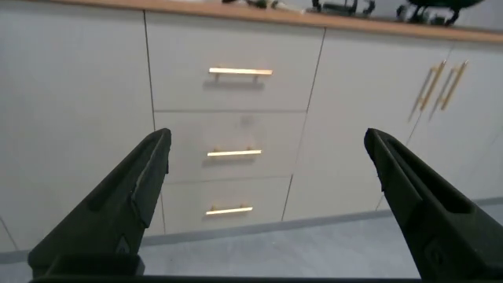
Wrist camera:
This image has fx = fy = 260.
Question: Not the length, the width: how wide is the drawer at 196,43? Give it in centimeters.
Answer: 21.6 cm

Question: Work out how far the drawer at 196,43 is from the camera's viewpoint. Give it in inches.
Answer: 22.7 in

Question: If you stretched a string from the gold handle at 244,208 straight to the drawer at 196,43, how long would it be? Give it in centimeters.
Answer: 56.5 cm

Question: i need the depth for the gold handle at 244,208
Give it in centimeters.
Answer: 89.4 cm

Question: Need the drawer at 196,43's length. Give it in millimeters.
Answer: 413 mm

